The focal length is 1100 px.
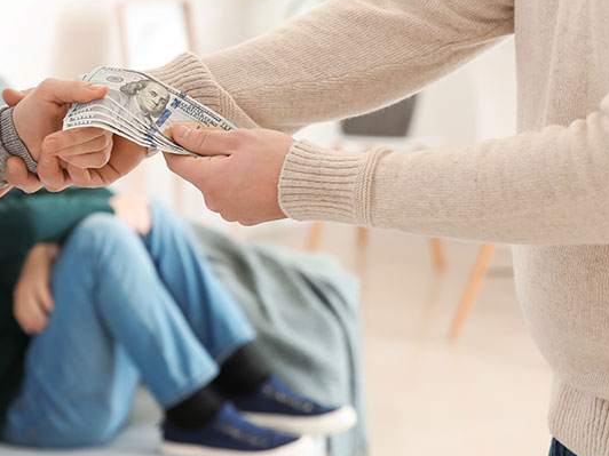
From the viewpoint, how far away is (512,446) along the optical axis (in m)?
3.00

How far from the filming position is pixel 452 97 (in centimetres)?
516

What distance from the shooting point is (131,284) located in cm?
205

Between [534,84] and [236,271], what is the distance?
1.56 metres

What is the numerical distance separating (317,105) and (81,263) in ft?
3.28

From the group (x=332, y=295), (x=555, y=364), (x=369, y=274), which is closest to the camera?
(x=555, y=364)

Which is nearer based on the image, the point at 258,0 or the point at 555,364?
the point at 555,364

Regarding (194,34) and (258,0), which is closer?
(194,34)

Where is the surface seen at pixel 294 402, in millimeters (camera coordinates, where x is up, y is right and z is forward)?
(-351, -20, 2209)

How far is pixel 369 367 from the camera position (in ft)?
11.6

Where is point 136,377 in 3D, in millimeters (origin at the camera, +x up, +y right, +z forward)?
(-295, -330, 2145)

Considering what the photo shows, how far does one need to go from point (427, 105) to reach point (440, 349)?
5.91 feet

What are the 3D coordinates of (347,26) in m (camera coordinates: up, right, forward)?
(0.22, 0.05, 1.18)

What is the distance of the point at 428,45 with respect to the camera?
1171 millimetres

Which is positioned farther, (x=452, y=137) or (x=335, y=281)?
(x=452, y=137)

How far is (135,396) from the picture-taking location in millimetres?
2253

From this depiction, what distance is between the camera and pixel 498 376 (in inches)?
138

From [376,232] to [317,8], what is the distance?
3972 mm

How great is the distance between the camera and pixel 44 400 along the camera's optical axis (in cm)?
200

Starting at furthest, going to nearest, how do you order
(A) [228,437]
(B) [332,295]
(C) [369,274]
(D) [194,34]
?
(C) [369,274] → (D) [194,34] → (B) [332,295] → (A) [228,437]

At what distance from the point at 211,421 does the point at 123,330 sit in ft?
0.77

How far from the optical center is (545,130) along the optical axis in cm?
88

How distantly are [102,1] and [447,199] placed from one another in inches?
112
